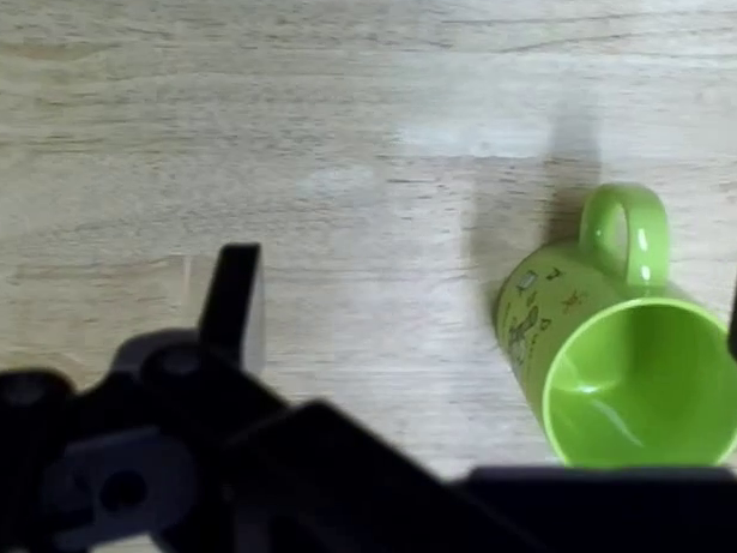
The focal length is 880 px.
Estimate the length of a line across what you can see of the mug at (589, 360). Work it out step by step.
Real size ≈ 8.3 cm
Opposite edges: (525, 393), (697, 305)
Apparent size = sqrt((697 - 525)^2 + (393 - 305)^2) = 193 px
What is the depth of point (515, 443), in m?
0.456
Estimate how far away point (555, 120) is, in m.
0.424
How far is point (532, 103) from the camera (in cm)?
42.3
